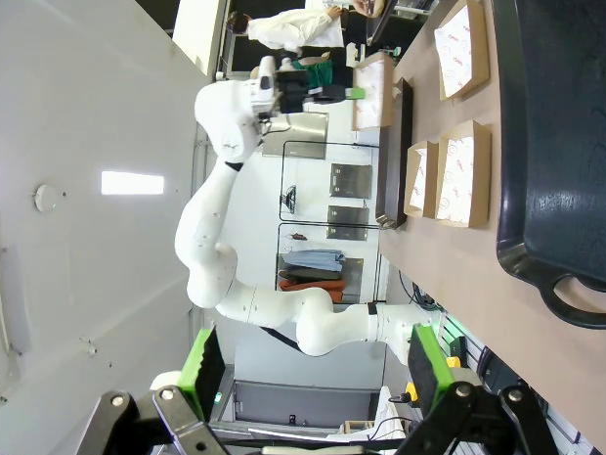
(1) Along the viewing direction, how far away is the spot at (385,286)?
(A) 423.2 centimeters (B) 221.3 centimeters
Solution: (A)
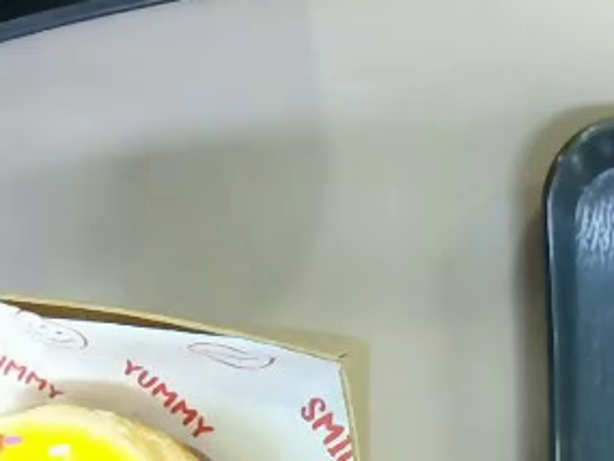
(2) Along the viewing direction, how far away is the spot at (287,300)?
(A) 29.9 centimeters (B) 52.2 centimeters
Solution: (A)
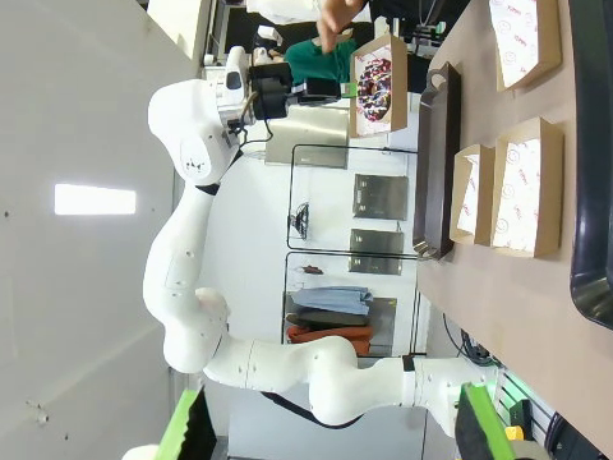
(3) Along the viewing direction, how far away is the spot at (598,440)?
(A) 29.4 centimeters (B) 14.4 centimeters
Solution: (A)
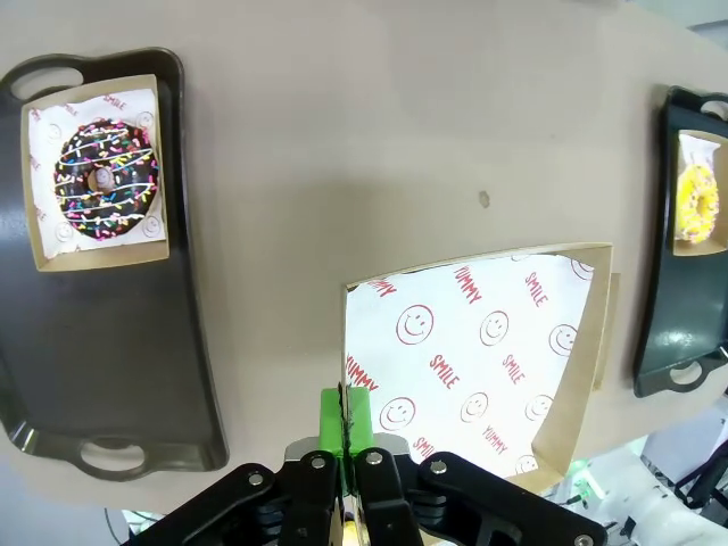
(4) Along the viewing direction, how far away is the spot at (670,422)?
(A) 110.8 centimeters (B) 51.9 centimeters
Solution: (B)
